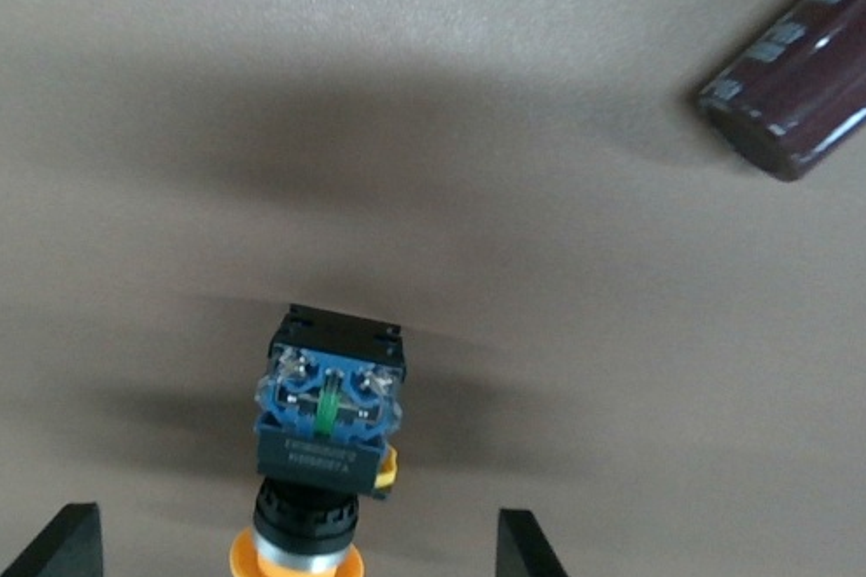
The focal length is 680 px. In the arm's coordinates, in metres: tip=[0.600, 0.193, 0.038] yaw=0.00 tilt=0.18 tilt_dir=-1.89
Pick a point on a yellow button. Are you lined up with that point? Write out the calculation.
Yellow button: pixel (311, 537)
Going straight down, the gripper lands at: (310, 492)
Error right in the picture ≈ 0.000 m
Error up in the picture ≈ -0.013 m
Picture right, in the arm's axes = (cos(yaw), sin(yaw)) = (cos(0.00), sin(0.00)) = (1.000, 0.000)
Picture up, in the arm's axes = (-sin(yaw), cos(yaw)) = (0.000, 1.000)
Move = error right * picture right + error up * picture up = 0.000 * (1.000, 0.000) + (-0.013) * (0.000, 1.000) = (0.000, -0.013) m
New position = tip + move = (0.600, 0.193) + (0.000, -0.013) = (0.600, 0.180) m
Distance to move = sqrt(0.000^2 + (-0.013)^2) = 0.013 m
Lined up (within 0.02 m)? 0.013 < 0.02, so yes
